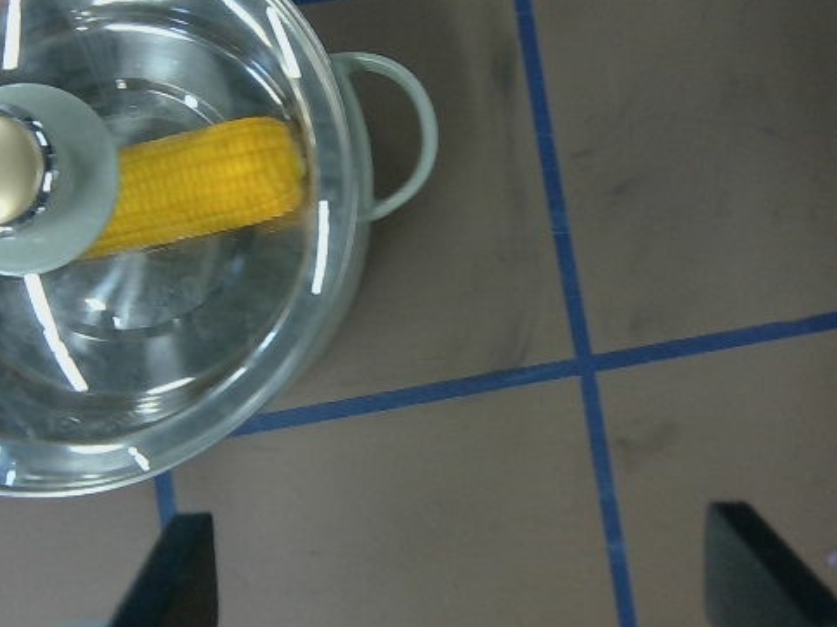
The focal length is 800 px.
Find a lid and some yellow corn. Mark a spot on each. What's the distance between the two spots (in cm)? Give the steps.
Lid: at (84, 374), depth ≈ 39.1 cm
Yellow corn: at (226, 175), depth ≈ 36.1 cm
Offset across the image ≈ 12.2 cm
Depth offset = 39.1 - 36.1 = 3.0 cm
Straight-line distance = √(offset across the image² + depth offset²) = √(12.2² + 3.0²) = 12.6 cm
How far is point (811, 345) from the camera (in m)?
0.46
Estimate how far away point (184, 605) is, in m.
0.12
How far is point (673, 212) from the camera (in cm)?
46.0
